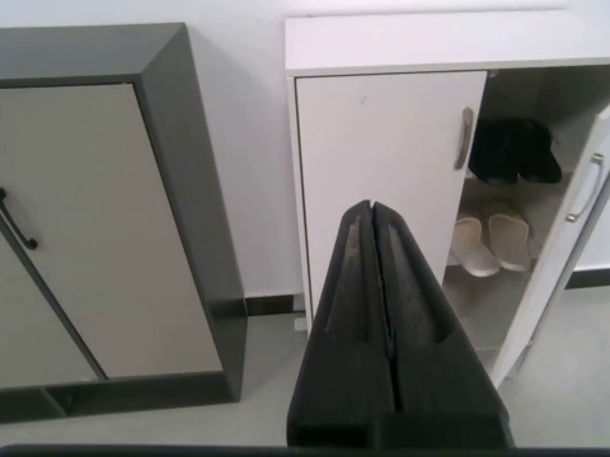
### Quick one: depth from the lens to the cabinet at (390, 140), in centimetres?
57.4 cm

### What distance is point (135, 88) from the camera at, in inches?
20.6 in

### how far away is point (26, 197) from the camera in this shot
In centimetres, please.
61.9 cm

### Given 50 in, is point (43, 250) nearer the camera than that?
Yep

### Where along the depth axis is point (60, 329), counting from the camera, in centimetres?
80.2 cm

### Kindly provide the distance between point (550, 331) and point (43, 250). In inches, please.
44.6 in

